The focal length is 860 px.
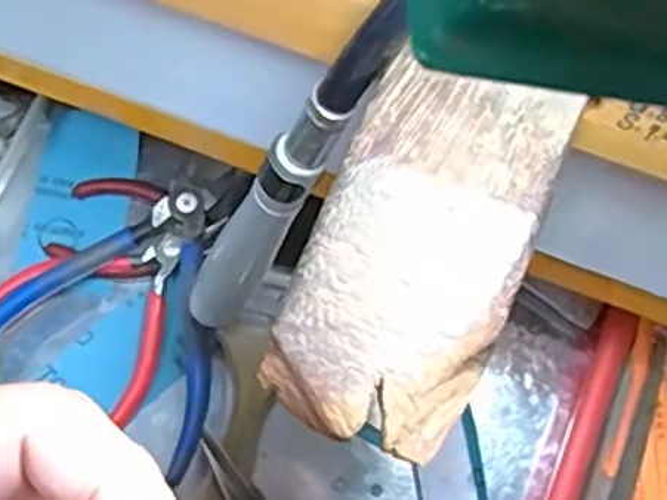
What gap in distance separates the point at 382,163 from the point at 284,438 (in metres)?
0.248

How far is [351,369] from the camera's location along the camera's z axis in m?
0.180

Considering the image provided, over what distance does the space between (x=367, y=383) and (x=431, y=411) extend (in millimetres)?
15

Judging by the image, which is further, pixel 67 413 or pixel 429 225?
pixel 429 225

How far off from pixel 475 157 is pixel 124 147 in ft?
0.954

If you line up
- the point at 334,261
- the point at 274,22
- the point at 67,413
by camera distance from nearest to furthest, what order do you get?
1. the point at 67,413
2. the point at 334,261
3. the point at 274,22

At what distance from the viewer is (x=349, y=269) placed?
0.605 ft

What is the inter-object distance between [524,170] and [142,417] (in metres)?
0.284

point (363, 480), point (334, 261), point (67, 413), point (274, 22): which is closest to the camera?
point (67, 413)

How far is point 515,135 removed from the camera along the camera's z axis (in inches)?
7.60

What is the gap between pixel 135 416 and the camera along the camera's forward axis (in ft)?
1.359

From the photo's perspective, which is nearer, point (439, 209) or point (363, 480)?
point (439, 209)

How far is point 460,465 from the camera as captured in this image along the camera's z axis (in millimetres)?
392

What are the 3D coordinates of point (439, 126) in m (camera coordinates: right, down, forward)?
(0.024, -0.028, 0.194)

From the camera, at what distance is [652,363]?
39.7 centimetres

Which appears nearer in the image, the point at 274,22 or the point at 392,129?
the point at 392,129

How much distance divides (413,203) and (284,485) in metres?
0.253

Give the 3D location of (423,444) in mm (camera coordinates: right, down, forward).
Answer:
(19, 41, 181)

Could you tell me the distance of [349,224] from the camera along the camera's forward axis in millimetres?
187

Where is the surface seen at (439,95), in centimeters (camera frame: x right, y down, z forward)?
(2.4, -3.5, 19.8)

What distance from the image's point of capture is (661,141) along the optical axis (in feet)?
0.682

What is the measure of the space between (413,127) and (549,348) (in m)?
0.250

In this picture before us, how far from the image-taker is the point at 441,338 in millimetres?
181
